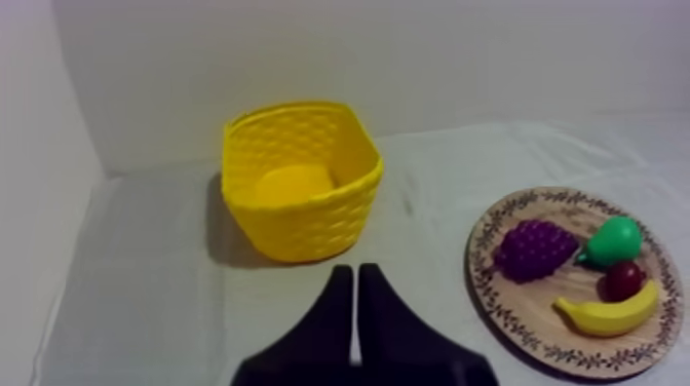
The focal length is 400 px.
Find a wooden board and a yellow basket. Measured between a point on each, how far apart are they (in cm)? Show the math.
Wooden board: pixel (600, 358), depth ≈ 34.8 cm
Yellow basket: pixel (307, 131), depth ≈ 62.2 cm
Gap in the image plane ≈ 44.5 cm
Depth gap = 62.2 - 34.8 = 27.4 cm
Straight-line distance = sqrt(gap in the image plane^2 + depth gap^2) = sqrt(44.5^2 + 27.4^2) = 52.3 cm
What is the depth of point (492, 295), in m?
0.43
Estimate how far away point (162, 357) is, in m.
0.39
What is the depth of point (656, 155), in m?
0.66
